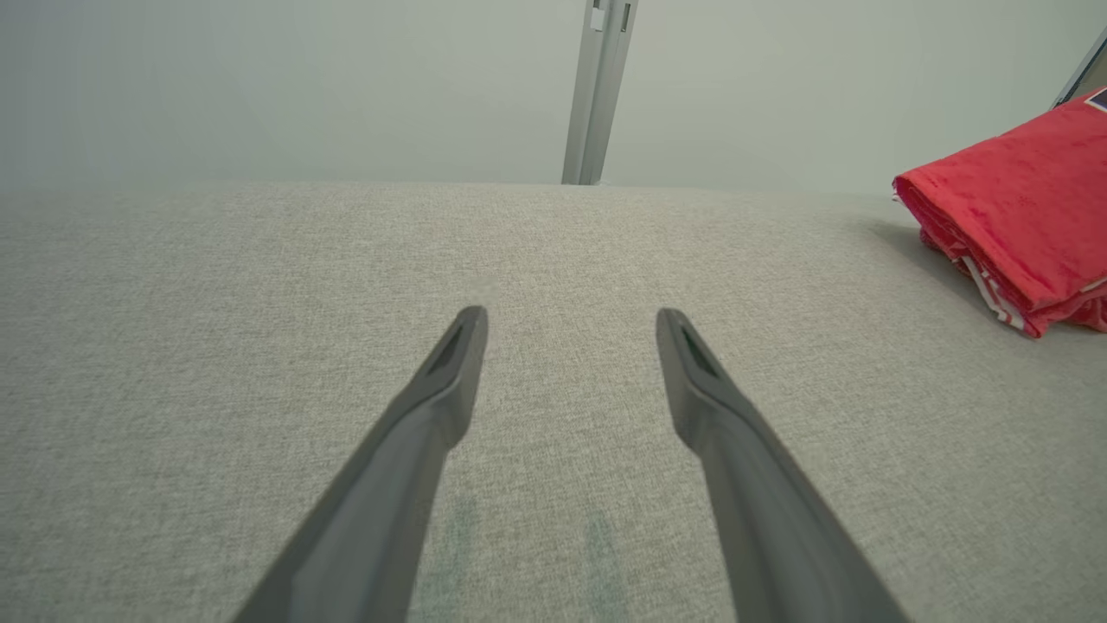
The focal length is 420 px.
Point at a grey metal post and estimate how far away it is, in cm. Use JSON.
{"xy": [597, 86], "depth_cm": 63.5}
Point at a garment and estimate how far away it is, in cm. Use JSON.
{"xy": [1013, 208], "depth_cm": 31.3}
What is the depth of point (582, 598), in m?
0.13
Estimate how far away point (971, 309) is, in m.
0.30
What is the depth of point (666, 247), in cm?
30.4
